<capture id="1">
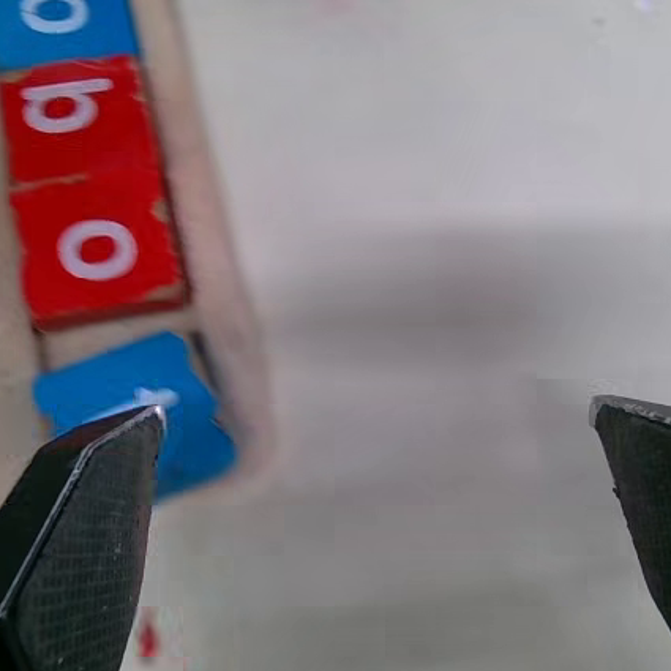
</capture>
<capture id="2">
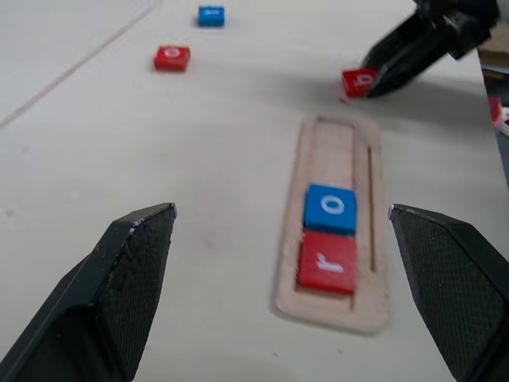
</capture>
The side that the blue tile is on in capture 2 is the right.
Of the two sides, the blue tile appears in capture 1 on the left.
